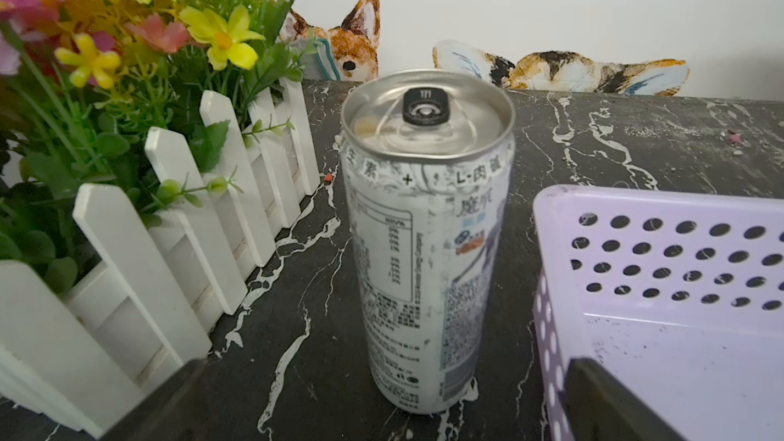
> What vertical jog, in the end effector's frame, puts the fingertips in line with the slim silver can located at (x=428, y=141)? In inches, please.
Up 1.8 in
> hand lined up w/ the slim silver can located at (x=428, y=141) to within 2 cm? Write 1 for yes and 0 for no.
0
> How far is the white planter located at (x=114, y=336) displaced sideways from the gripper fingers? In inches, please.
Left 4.8 in
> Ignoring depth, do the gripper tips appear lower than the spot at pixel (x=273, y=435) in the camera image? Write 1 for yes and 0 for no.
0
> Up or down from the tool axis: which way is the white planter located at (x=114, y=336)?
Down
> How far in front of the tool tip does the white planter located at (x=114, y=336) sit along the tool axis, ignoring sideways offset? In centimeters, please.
4.9 cm
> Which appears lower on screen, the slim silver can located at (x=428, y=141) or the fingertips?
The fingertips
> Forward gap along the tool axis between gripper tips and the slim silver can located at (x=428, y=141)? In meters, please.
0.036 m
